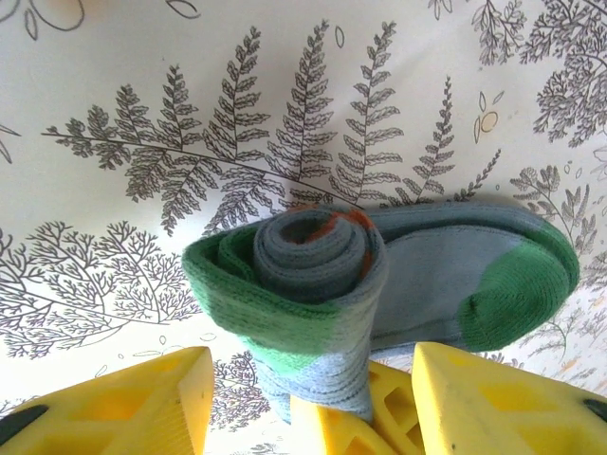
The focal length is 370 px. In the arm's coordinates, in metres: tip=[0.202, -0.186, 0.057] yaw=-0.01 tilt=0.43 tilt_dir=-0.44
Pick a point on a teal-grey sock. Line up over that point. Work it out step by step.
Teal-grey sock: at (314, 257)
Going straight down, the gripper lands at: (260, 255)
Offset right in the picture ≈ 0.006 m
Offset up in the picture ≈ 0.024 m
Picture right, in the arm's axes = (cos(yaw), sin(yaw)) = (cos(-0.01), sin(-0.01)) = (1.000, -0.010)
Picture up, in the arm's axes = (-sin(yaw), cos(yaw)) = (0.010, 1.000)
Move = offset right · picture right + offset up · picture up = 0.006 · (1.000, -0.010) + 0.024 · (0.010, 1.000) = (0.006, 0.024) m
Goal = tip + move = (0.202, -0.186) + (0.006, 0.024) = (0.208, -0.162) m
Distance to move = √(0.006² + 0.024²) = 0.025 m
Already lined up (within 0.02 m)? 0.025 ≥ 0.02, so no
